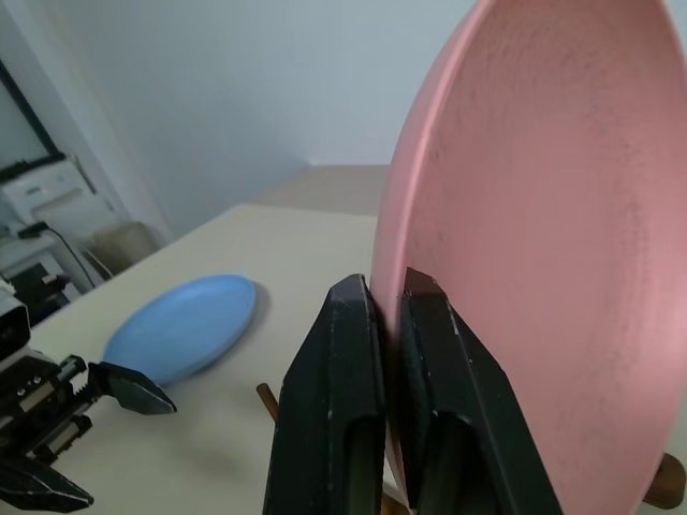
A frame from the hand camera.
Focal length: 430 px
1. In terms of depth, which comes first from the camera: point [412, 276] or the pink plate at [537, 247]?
Point [412, 276] is the nearer one.
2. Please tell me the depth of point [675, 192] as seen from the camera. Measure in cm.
That's 17.4 centimetres.
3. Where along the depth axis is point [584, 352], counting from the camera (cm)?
Maybe 16.6 centimetres.
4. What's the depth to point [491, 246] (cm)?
Somewhere near 12.6 centimetres.
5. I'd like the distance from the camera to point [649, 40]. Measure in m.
I'd say 0.141 metres.
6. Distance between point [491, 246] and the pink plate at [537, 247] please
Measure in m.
Roughly 0.029 metres in a straight line.
